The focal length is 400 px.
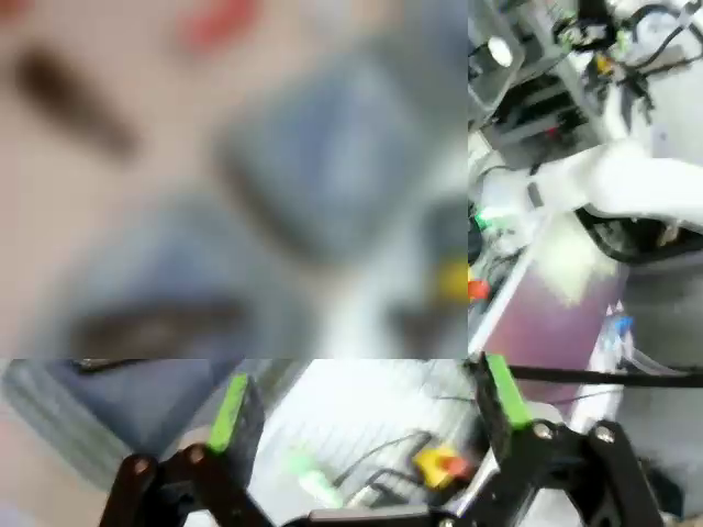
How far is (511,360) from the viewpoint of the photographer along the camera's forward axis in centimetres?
84.8

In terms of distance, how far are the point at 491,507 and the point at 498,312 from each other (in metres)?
0.873

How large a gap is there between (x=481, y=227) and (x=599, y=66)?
141.1 centimetres

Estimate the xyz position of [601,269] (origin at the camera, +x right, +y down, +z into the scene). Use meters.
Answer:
(0.752, 0.000, 1.040)

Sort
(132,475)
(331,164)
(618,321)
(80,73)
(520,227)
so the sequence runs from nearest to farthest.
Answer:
(132,475) < (80,73) < (331,164) < (520,227) < (618,321)

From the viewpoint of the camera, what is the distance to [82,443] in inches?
12.32

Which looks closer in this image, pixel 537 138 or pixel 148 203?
pixel 148 203

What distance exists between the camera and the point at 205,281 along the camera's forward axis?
42.5 cm

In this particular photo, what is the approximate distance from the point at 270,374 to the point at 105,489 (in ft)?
0.739

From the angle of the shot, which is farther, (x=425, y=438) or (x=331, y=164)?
(x=425, y=438)

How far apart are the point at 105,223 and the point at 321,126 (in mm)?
307

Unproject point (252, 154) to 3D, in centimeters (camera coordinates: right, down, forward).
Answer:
(-12.4, -14.3, 46.9)

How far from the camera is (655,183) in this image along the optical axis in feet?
1.886

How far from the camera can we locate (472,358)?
826mm

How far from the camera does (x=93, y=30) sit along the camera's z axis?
0.356 m

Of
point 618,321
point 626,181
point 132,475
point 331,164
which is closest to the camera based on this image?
point 132,475

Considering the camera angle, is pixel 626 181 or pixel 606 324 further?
pixel 606 324

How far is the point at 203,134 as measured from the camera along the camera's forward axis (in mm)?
439

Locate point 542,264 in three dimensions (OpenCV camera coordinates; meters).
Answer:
(0.502, -0.014, 0.972)

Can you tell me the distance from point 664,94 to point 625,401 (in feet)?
7.600

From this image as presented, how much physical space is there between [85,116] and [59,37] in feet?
0.419

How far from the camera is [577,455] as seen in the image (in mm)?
85

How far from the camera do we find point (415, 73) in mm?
532
